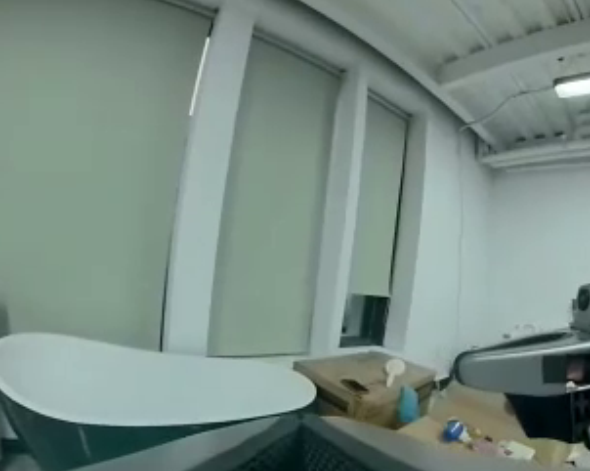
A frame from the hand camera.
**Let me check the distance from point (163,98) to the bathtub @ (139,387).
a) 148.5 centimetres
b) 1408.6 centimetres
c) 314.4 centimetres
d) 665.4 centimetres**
a

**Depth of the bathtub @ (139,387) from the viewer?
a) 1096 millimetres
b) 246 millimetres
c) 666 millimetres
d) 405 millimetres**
a

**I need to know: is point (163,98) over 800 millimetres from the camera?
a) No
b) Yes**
b

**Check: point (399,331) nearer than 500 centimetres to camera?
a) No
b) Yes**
b

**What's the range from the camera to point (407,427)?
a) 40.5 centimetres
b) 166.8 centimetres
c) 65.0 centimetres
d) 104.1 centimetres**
d

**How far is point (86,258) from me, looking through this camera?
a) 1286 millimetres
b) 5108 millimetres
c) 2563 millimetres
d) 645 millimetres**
a

